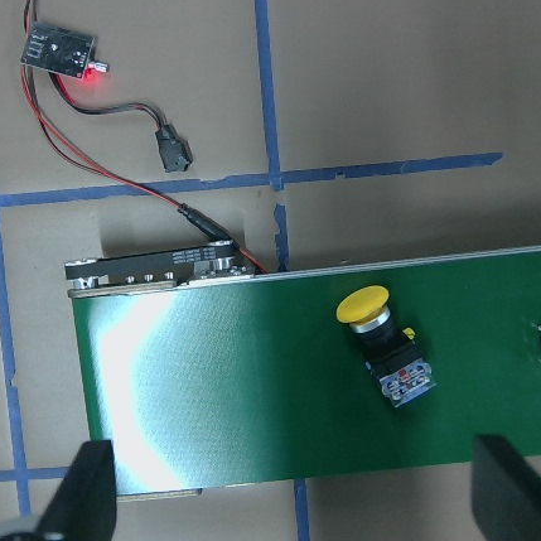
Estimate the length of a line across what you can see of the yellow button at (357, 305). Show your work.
Physical size ≈ 3.9 cm
Edges: (336, 313), (389, 294)
Apparent size = √((389 - 336)² + (313 - 294)²) = 56 px
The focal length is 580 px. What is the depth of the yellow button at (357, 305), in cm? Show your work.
Depth = focal length × physical size / apparent size = 580 × 3.9 / 56 = 40.4 cm
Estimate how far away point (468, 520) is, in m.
0.502
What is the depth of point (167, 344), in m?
0.423
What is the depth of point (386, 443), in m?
0.424
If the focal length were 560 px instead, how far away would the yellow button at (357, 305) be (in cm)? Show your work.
Depth = focal length × physical size / apparent size = 560 × 3.9 / 56 = 39.0 cm
